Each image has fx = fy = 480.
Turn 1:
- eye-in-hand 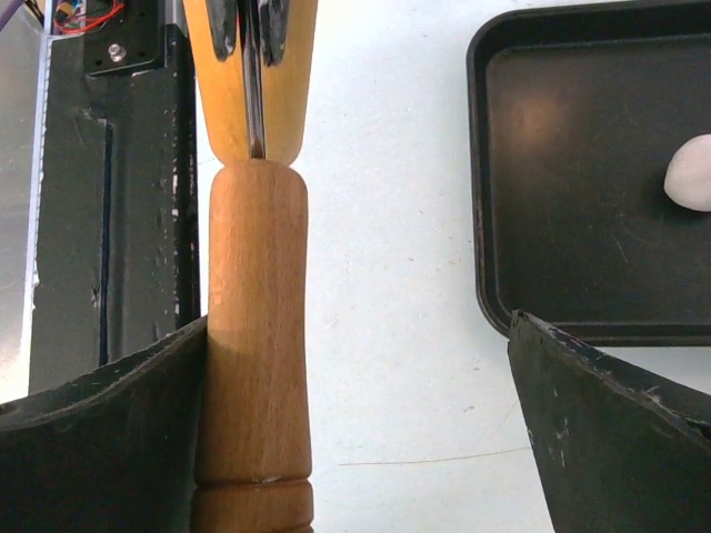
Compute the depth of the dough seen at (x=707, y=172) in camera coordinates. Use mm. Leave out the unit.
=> 286
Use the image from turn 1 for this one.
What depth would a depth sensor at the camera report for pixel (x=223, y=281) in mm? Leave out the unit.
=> 123
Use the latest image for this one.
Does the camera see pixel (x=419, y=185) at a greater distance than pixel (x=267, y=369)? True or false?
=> True.
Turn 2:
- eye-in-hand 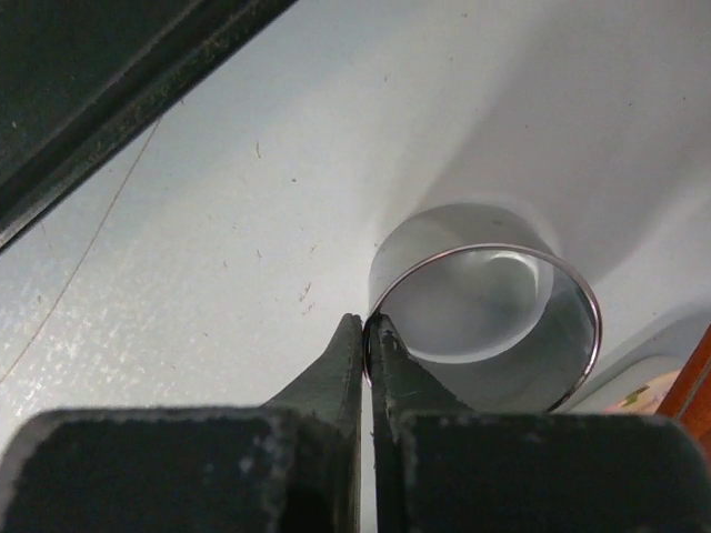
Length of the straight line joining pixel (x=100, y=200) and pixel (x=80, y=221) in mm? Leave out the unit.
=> 11
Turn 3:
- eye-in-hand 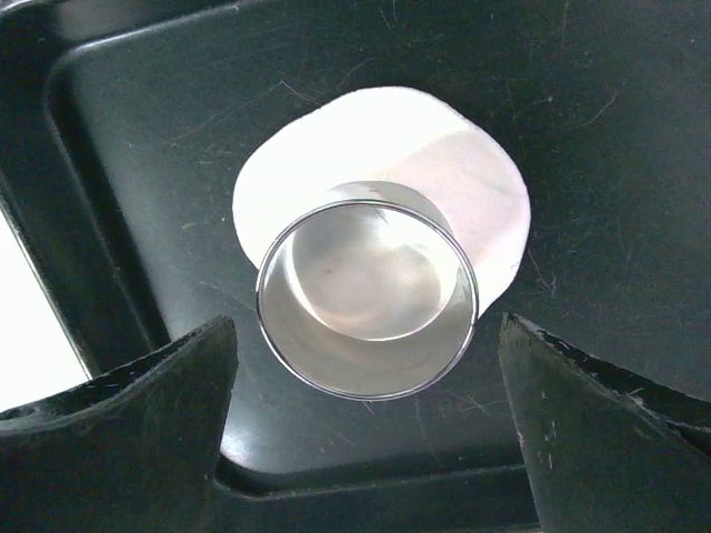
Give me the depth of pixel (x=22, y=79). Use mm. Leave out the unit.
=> 166
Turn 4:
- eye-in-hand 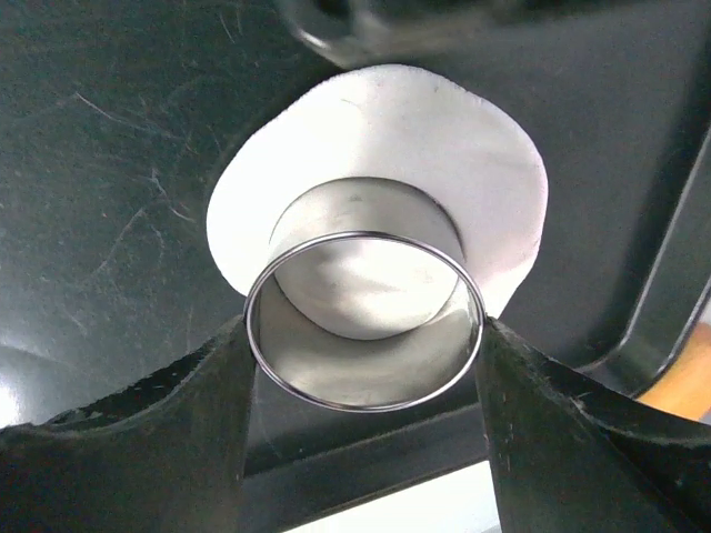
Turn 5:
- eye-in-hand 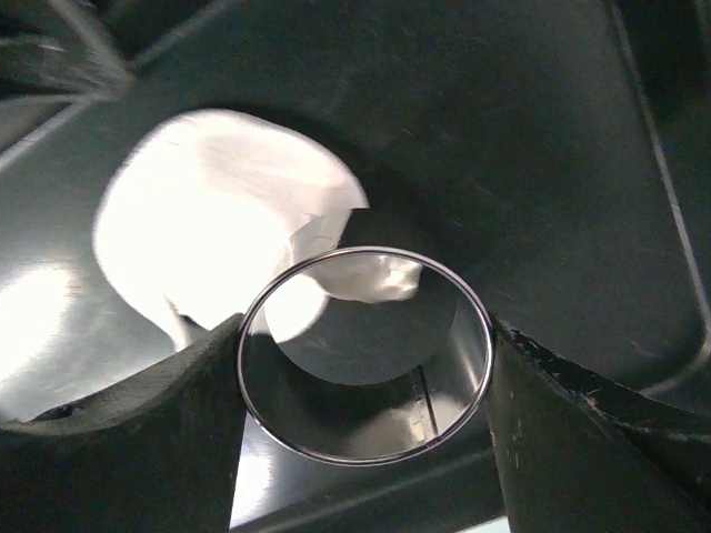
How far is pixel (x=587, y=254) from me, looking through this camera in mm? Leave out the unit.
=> 176
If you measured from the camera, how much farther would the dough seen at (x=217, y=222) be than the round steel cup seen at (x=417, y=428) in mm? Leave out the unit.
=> 30
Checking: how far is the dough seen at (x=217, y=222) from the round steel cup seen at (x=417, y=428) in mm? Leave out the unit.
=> 99
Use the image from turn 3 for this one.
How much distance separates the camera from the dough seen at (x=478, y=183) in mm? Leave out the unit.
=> 169
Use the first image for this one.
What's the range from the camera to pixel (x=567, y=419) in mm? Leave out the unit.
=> 104
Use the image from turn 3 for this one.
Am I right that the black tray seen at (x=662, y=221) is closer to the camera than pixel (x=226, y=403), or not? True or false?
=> False.
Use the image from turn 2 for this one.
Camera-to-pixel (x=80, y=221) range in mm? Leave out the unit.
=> 155
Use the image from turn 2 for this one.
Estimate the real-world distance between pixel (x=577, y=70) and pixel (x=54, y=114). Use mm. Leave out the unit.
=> 154
